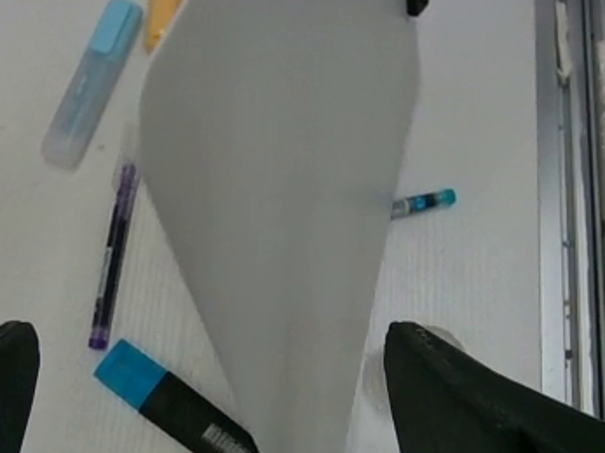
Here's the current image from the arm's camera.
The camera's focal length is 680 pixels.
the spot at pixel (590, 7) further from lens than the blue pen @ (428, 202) yes
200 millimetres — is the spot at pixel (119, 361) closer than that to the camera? no
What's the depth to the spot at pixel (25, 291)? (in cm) about 37.5 centimetres
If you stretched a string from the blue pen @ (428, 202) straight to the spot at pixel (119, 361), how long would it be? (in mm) about 201 millimetres
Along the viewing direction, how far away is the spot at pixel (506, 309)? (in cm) about 40.0 centimetres
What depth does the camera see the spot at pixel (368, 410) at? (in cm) about 37.2 centimetres
